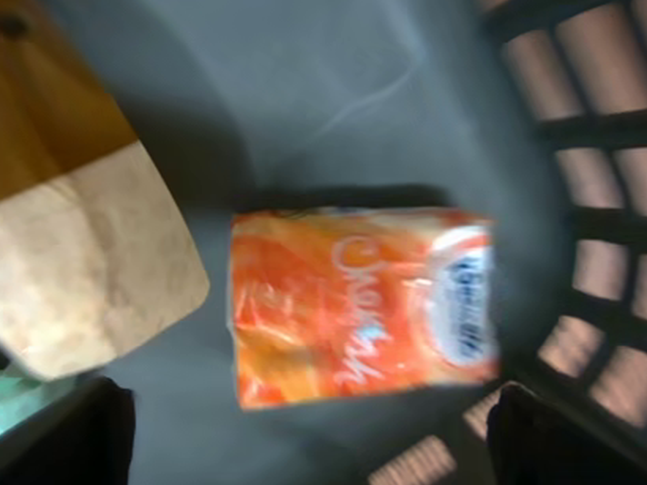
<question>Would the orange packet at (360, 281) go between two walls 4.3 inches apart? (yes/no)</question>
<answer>yes</answer>
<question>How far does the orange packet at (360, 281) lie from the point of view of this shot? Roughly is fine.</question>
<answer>about 14 centimetres</answer>
